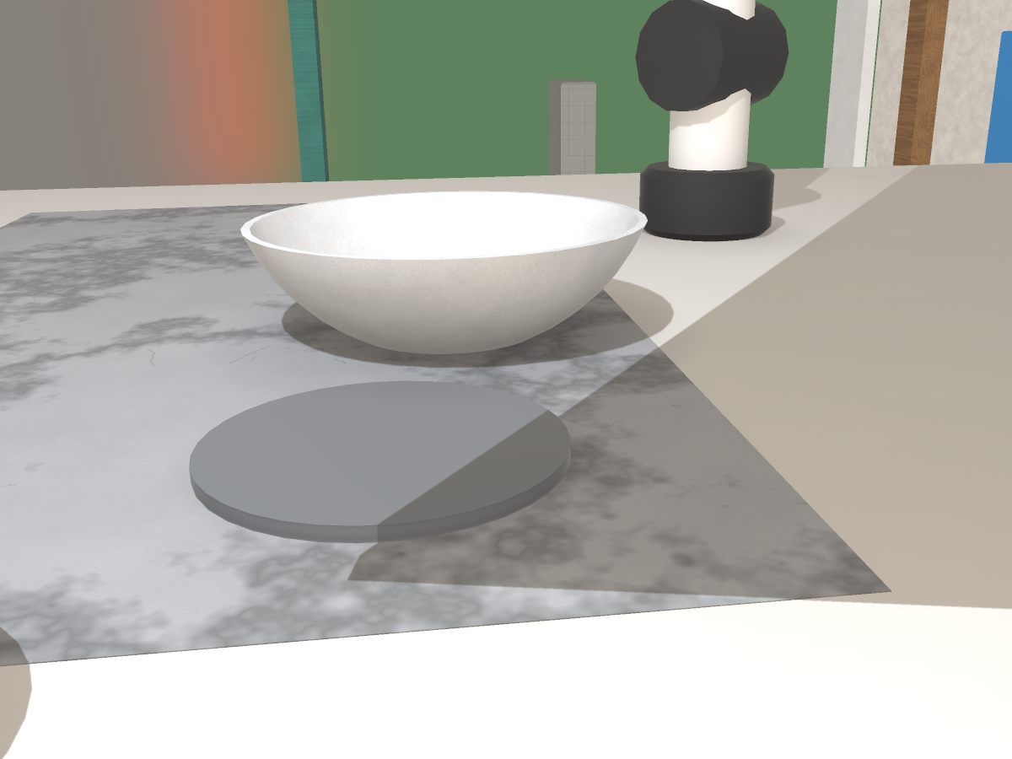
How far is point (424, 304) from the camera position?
30.0 centimetres

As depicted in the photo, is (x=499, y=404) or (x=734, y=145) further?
(x=734, y=145)

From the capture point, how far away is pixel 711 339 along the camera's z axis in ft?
1.140

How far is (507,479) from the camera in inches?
8.97

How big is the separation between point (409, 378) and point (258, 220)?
93 millimetres

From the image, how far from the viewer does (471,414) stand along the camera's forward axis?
268 millimetres

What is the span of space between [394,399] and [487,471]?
0.058m

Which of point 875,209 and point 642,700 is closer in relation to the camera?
point 642,700

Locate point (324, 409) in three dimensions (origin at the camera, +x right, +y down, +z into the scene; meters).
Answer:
(-0.050, 0.008, 0.274)

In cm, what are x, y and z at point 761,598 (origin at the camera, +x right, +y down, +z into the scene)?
(4.7, 4.1, 18.5)

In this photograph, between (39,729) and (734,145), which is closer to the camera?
(39,729)

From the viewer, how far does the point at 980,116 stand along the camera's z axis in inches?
181.13

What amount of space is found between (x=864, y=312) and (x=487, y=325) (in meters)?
0.157

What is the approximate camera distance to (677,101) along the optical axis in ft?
1.658

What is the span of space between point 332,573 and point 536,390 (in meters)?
0.117

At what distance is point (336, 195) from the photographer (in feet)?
2.305

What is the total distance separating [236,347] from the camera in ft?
1.138

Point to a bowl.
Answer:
(445, 287)
